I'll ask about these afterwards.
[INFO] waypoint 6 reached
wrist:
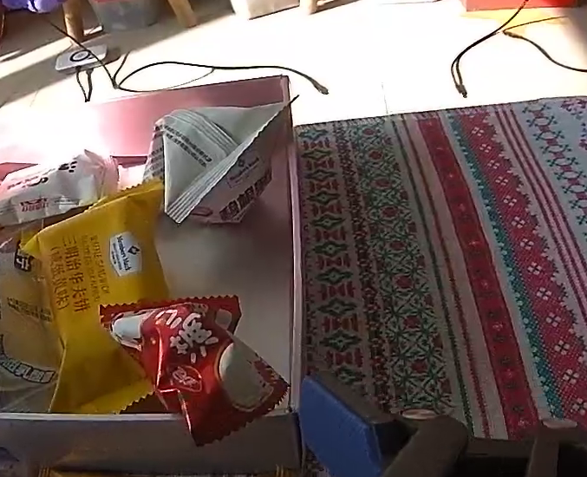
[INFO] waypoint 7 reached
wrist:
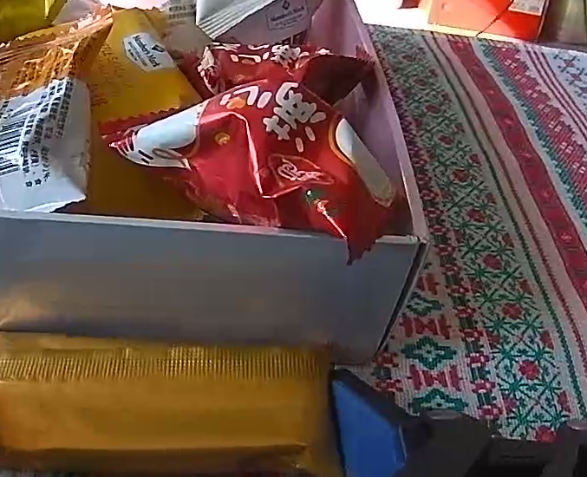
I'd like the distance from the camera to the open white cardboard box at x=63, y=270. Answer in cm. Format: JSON {"result_cm": 14.0}
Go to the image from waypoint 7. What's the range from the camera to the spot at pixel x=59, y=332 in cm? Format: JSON {"result_cm": 15.2}
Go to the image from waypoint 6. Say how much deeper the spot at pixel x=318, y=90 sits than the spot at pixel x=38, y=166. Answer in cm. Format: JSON {"result_cm": 59.9}
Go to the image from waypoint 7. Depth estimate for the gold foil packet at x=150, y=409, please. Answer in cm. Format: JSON {"result_cm": 13.6}
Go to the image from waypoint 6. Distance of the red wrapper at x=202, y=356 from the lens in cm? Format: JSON {"result_cm": 19.4}
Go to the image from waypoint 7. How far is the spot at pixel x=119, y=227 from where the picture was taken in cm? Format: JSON {"result_cm": 13.2}
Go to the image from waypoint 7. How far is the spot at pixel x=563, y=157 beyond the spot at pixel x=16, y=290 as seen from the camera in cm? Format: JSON {"result_cm": 12.2}
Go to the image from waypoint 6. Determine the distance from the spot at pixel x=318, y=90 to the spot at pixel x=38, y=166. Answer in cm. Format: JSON {"result_cm": 65.4}
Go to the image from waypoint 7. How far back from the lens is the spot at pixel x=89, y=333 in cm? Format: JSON {"result_cm": 15.3}
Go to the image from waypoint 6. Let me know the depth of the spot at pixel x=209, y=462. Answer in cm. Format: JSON {"result_cm": 21.6}
